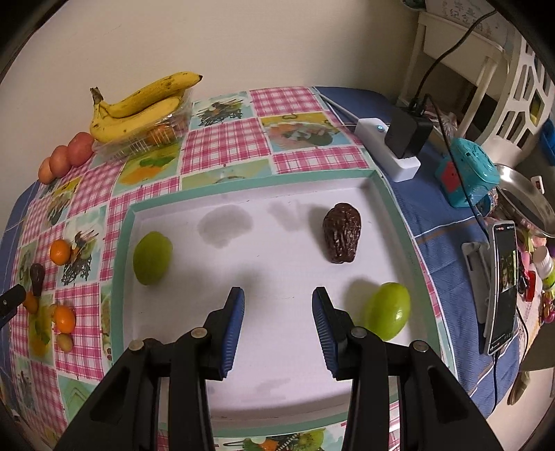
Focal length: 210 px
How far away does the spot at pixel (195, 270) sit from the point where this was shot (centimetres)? Approximately 20 cm.
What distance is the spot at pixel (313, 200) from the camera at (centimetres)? Close to 23 cm.
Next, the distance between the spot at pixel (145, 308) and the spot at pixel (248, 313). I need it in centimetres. I get 11 cm.
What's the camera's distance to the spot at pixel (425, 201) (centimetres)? That's 23 cm.
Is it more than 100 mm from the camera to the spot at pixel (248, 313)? Yes
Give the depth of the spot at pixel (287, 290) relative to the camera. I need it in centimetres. About 19 cm from the camera.
